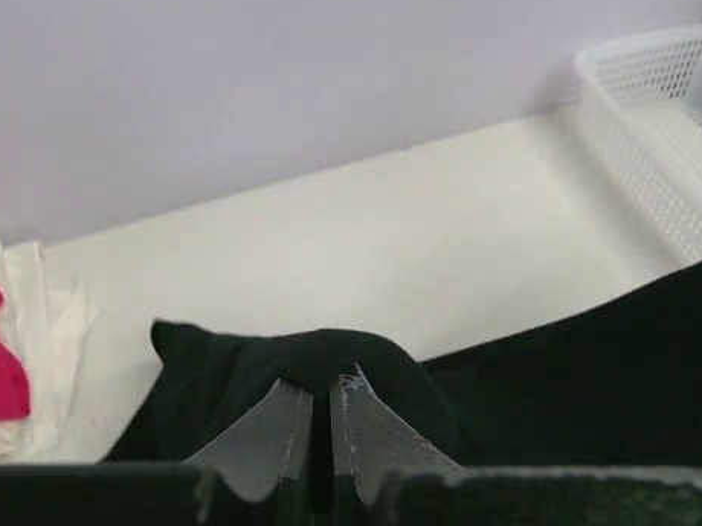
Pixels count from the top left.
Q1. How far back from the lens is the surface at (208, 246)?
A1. Close to 0.658 meters.

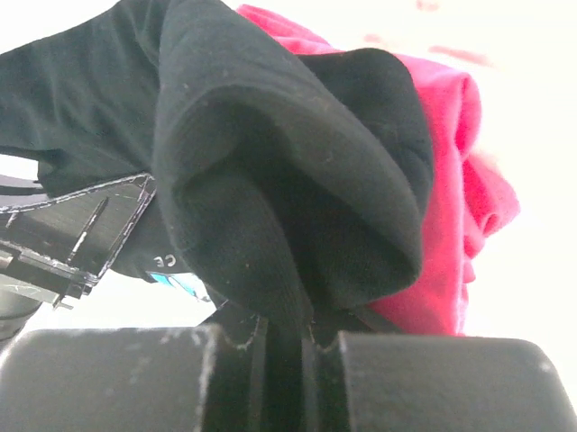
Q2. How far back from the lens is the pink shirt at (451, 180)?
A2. Close to 0.113 meters.

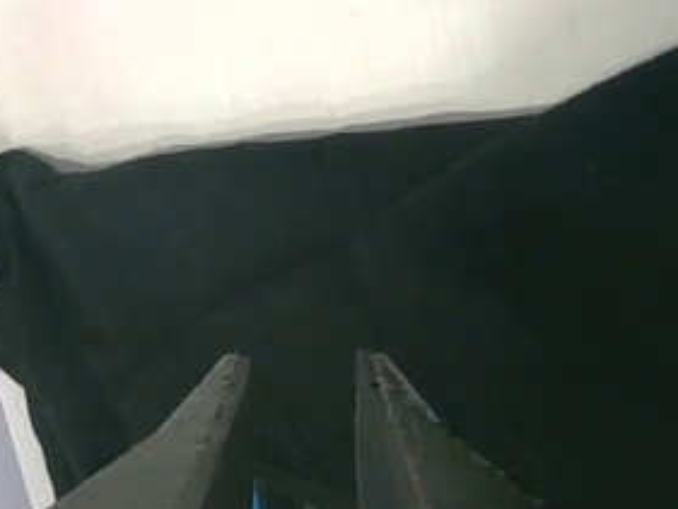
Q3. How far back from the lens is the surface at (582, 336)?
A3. Close to 0.160 meters.

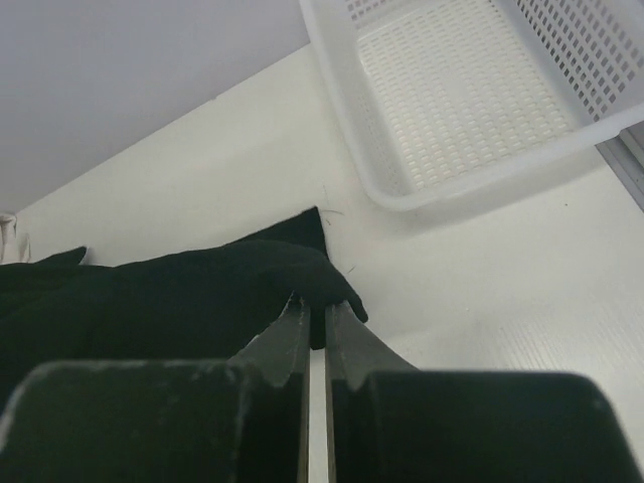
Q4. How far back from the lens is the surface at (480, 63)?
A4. Close to 0.462 meters.

